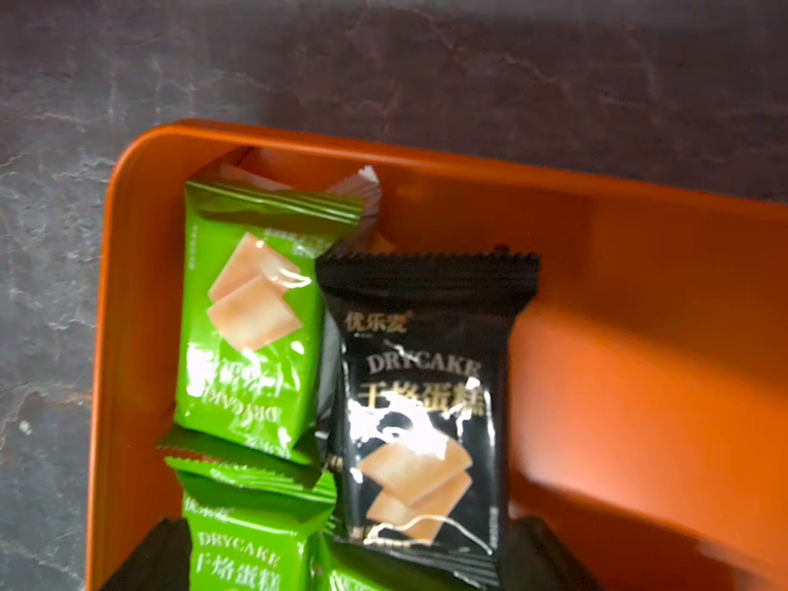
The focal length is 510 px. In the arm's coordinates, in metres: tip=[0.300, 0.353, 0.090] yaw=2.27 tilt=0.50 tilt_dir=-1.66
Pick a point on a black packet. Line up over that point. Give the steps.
Black packet: pixel (413, 427)
Where the gripper would land: (400, 455)
Offset right in the image ≈ 0.004 m
Offset up in the image ≈ 0.007 m
Image right, in the arm's axes = (cos(yaw), sin(yaw)) = (cos(2.27), sin(2.27)) = (-0.644, 0.765)
Image up, in the arm's axes = (-sin(yaw), cos(yaw)) = (-0.765, -0.644)
Move = offset right × image right + offset up × image up = 0.004 × (-0.644, 0.765) + 0.007 × (-0.765, -0.644) = (-0.008, -0.001) m
Goal = tip + move = (0.300, 0.353) + (-0.008, -0.001) = (0.292, 0.352) m
Length of the move = √((-0.008)² + (-0.001)²) = 0.008 m
Lined up to begin with (within 0.02 m)? 0.008 < 0.02, so yes
